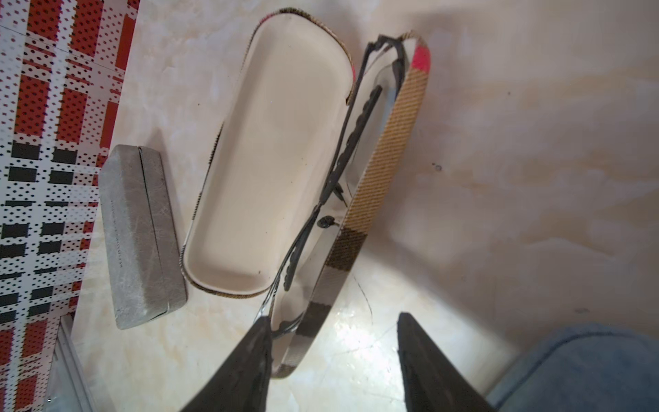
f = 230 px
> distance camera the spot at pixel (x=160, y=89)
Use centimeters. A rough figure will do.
Depth: 26 centimetres.
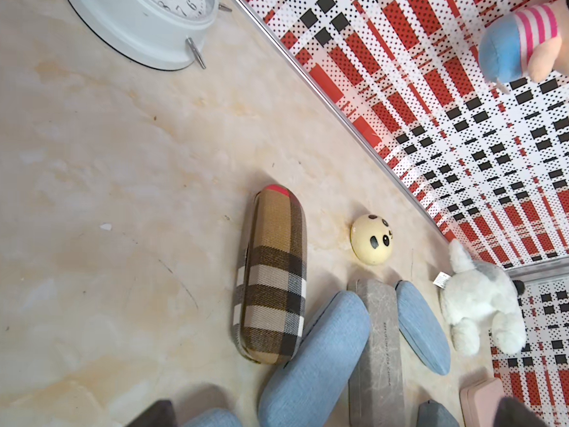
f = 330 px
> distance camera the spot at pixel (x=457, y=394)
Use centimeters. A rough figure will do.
Depth: 52 centimetres.
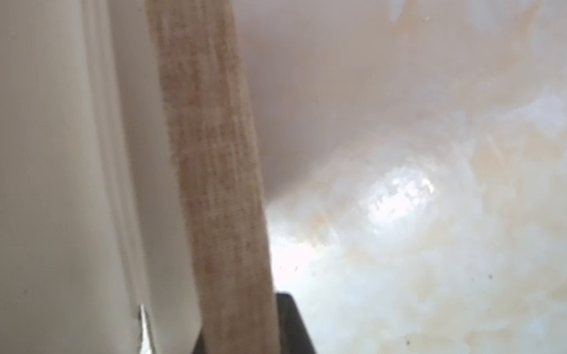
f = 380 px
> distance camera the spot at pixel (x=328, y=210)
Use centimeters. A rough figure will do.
Depth: 15 centimetres.
